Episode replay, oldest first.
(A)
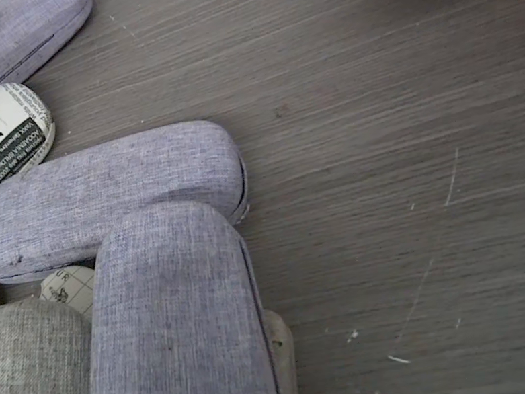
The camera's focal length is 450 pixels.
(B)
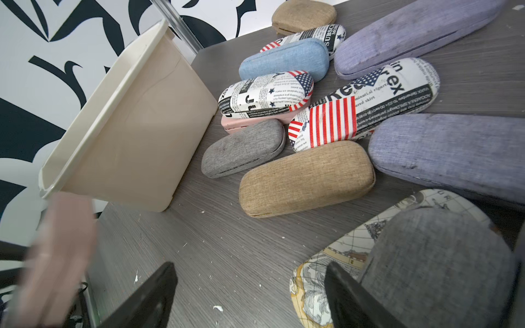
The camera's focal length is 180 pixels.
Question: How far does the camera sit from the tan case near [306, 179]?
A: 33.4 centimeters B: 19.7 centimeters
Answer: B

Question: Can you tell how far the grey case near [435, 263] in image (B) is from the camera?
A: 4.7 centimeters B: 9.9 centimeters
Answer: B

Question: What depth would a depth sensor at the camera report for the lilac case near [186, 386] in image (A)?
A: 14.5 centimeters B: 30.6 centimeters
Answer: A

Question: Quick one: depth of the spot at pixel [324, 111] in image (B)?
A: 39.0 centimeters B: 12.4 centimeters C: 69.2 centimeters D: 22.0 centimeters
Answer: D

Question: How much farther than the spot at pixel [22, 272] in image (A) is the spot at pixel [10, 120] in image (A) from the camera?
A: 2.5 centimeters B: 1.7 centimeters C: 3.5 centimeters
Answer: C

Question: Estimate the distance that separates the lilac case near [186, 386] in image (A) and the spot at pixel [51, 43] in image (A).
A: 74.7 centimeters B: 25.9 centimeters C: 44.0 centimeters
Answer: B

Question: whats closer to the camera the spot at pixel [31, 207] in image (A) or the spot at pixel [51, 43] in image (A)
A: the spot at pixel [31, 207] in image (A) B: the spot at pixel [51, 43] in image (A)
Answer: A

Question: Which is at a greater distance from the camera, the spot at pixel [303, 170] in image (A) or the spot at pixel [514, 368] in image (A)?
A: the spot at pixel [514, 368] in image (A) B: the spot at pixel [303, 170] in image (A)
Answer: B

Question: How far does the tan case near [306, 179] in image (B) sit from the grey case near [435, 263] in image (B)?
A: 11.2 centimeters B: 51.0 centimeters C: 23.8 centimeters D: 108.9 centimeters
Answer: A

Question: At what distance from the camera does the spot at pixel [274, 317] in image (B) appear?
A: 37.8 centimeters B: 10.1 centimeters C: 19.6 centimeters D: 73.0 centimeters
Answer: C

